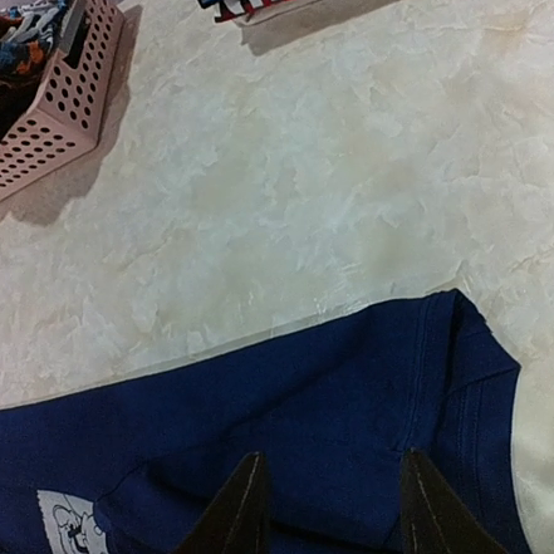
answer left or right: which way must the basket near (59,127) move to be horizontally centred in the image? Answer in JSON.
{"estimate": "right"}
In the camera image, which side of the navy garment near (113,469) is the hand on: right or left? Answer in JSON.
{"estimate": "right"}
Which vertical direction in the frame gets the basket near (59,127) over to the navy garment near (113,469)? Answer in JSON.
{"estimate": "down"}
